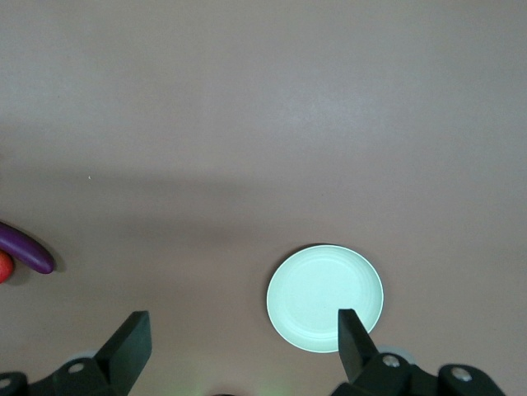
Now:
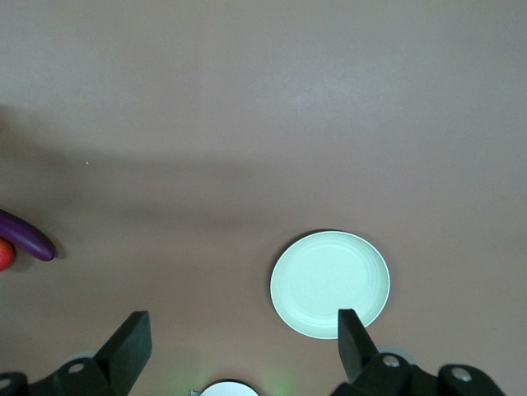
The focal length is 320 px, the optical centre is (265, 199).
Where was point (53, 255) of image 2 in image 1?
[52, 268]
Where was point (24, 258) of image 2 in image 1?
[22, 271]
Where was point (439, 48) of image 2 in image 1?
[425, 72]
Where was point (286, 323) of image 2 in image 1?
[282, 337]
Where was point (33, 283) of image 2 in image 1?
[30, 296]
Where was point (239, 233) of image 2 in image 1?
[236, 247]
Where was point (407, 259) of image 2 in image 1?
[399, 273]
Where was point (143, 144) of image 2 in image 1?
[144, 160]
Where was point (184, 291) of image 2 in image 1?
[181, 305]
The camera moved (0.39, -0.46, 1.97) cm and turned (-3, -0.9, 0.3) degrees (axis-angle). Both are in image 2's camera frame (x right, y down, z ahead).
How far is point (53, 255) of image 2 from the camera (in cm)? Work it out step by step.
Same point in image 1: (52, 268)
Lens distortion: small
With the camera's turn undone = (52, 268) rotated by (3, 0.9, -0.3) degrees = (62, 251)
Shift in x = 62 - 53 = 9 px, too small to triangulate
Depth ≈ 60.3 cm
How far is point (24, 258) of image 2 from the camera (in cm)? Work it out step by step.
Same point in image 1: (22, 271)
Lens distortion: small
With the camera's turn undone = (22, 271) rotated by (3, 0.9, -0.3) degrees = (33, 254)
Shift in x = 33 - 24 = 9 px, too small to triangulate
Depth ≈ 63.4 cm
